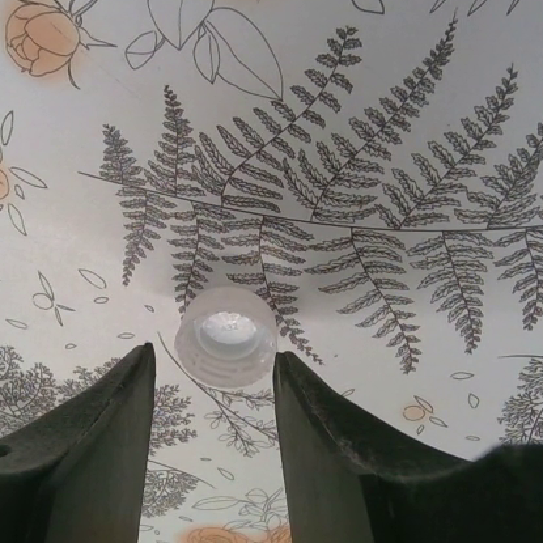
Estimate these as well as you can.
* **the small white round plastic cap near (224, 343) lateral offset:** Right by 0.3 centimeters.
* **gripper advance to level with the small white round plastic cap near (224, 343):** 1.0 centimeters.
